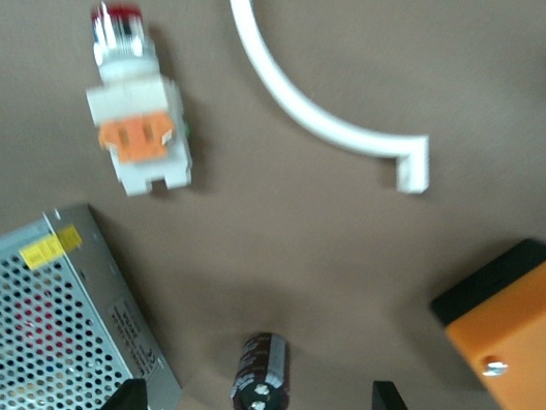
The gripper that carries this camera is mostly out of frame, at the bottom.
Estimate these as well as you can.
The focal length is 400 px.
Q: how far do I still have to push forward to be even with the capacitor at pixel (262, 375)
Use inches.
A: 1.2
